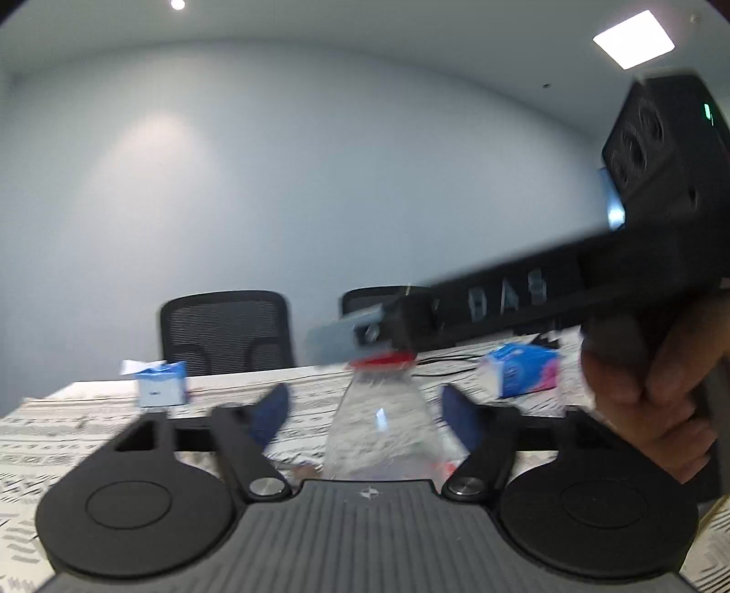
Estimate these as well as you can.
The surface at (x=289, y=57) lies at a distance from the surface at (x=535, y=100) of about 241 cm.
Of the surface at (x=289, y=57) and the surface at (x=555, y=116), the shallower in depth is the surface at (x=289, y=57).
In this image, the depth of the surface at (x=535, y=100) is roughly 264 cm.
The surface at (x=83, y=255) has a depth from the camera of 139 cm.
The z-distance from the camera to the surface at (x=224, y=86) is 173 cm.
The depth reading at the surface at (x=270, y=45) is 184 cm.
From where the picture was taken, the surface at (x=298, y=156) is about 191 cm away.
